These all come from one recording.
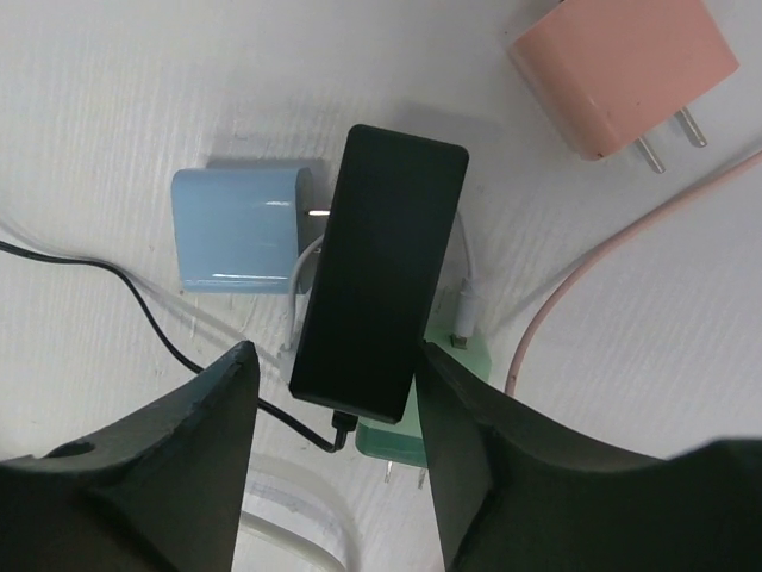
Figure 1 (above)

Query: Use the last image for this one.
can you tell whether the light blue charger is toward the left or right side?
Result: Left
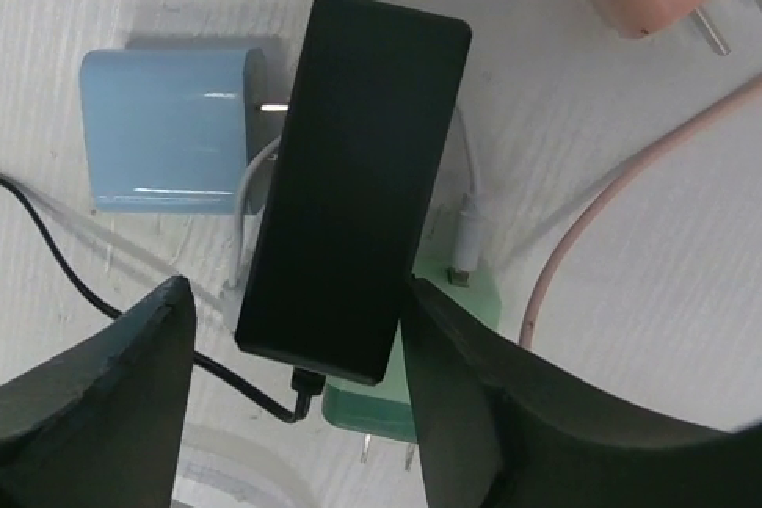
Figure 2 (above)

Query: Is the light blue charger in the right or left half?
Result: Left
